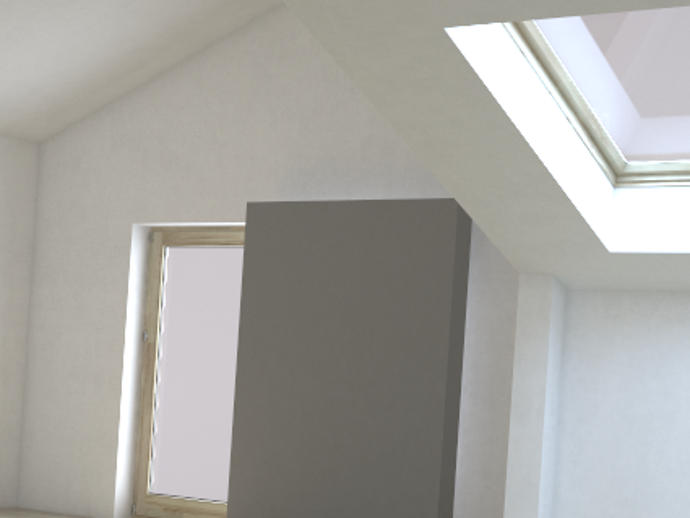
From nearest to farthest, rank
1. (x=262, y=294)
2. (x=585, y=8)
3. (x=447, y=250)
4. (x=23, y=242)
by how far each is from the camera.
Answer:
(x=585, y=8)
(x=447, y=250)
(x=262, y=294)
(x=23, y=242)

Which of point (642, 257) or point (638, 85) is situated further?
point (642, 257)

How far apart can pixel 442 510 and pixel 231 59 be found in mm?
3602

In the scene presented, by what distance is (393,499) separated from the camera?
8.72 m

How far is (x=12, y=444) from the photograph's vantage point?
10.9 meters

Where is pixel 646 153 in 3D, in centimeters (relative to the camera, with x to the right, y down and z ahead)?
(145, -50, 693)

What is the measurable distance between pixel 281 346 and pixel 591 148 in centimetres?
310

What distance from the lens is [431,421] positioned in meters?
8.63

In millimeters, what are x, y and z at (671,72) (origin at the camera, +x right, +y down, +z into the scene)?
(1413, -804, 6277)

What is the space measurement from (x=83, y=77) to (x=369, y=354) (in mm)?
3049

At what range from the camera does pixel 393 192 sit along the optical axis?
9352mm

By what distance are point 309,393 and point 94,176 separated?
2756 mm

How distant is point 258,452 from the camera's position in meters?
9.34

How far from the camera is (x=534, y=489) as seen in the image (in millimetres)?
7432

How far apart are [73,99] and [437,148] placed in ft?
15.4

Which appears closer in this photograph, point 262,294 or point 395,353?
point 395,353

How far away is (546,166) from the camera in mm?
6518

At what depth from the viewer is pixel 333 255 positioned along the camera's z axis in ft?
30.1

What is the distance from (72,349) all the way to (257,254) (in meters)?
2.06

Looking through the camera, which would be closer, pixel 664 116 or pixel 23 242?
pixel 664 116

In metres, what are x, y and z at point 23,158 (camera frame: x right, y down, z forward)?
(-2.40, -0.74, 11.06)

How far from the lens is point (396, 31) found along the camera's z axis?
588 centimetres

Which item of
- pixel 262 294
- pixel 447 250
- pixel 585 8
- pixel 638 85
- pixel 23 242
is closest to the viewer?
pixel 585 8
